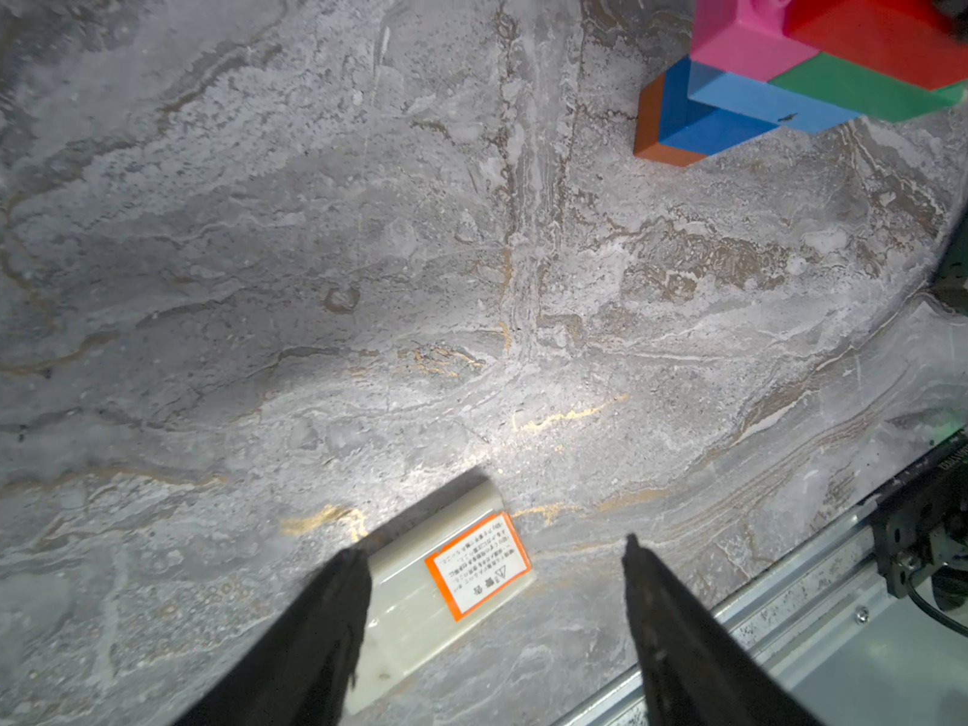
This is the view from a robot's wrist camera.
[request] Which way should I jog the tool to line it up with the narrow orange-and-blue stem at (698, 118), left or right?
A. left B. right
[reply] B
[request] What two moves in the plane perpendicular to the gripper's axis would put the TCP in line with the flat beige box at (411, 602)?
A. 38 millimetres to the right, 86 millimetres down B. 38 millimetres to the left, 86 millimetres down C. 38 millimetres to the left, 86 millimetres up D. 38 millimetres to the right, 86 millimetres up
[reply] B
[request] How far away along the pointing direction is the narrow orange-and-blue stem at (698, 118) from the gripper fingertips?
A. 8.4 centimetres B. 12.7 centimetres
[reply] B
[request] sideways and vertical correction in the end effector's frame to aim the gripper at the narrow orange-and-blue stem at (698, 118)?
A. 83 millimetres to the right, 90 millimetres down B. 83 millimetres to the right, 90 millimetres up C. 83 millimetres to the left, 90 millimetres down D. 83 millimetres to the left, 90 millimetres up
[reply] B
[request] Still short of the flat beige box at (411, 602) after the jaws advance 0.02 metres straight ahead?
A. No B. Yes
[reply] B
